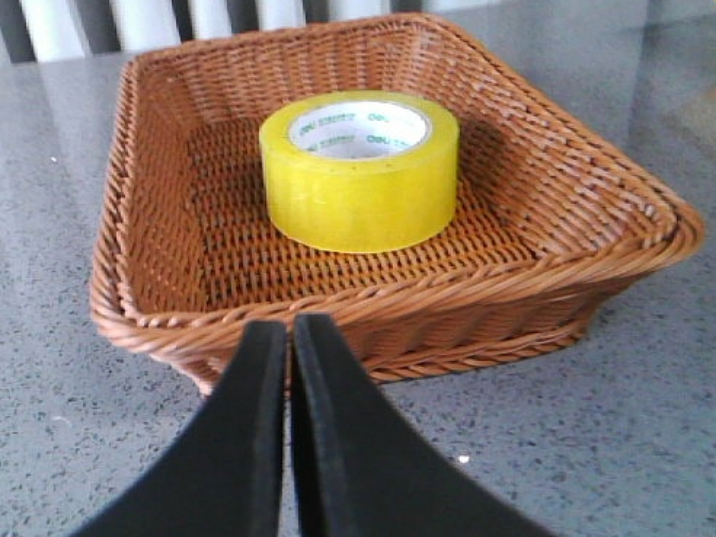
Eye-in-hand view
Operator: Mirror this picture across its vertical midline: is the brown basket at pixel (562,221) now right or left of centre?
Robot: left
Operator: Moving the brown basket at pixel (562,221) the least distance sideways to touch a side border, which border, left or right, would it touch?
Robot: right
